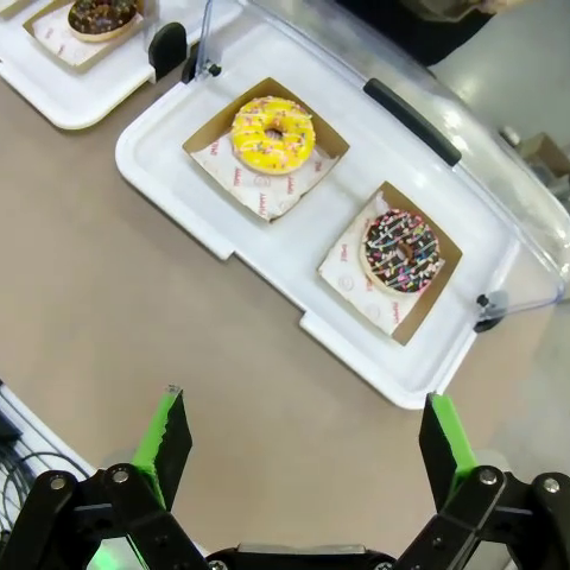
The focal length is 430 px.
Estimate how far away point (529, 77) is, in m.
1.871
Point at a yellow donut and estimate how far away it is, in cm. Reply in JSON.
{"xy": [270, 154], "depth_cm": 44.8}
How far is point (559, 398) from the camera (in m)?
1.509
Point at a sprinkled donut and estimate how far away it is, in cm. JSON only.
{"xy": [401, 261], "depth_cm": 45.1}
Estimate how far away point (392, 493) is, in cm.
45.8
